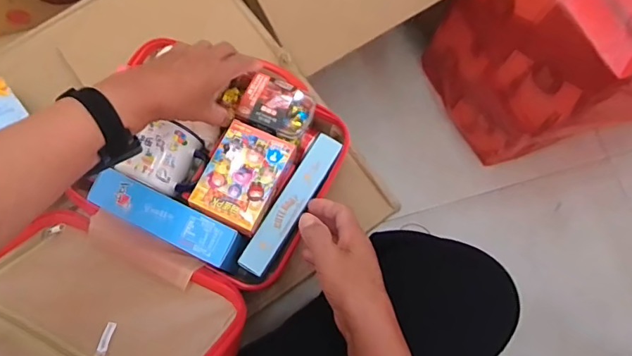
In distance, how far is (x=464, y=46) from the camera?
35.49 inches

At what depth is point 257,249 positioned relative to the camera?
521 mm

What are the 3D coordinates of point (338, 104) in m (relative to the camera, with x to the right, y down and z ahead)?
(0.040, -0.151, 1.012)

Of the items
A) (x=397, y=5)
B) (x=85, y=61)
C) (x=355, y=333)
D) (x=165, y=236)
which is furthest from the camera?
(x=397, y=5)

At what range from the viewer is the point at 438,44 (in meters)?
0.96

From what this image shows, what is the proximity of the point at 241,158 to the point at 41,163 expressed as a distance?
0.22 metres

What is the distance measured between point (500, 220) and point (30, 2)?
41.19 inches

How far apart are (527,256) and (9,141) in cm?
94.3

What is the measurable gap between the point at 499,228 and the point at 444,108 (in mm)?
265

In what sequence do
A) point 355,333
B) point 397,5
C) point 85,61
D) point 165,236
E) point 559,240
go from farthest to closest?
point 559,240
point 397,5
point 85,61
point 165,236
point 355,333

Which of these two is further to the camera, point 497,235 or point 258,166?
point 497,235

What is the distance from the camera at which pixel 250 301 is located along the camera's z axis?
0.59m

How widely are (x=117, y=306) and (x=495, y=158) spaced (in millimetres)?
749

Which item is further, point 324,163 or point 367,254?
point 324,163

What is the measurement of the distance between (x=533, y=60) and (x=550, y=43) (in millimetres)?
36

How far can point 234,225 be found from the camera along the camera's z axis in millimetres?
509

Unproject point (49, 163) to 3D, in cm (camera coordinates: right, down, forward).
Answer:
(-21.8, -1.2, 36.3)

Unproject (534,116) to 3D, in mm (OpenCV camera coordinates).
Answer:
(335, -94, 798)

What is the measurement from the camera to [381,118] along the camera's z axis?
1.01 metres

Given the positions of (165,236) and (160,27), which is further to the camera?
(160,27)

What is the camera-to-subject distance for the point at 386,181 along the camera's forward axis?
99.2 centimetres

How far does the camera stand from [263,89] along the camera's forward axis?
1.834 feet

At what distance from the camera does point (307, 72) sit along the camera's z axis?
72.8cm
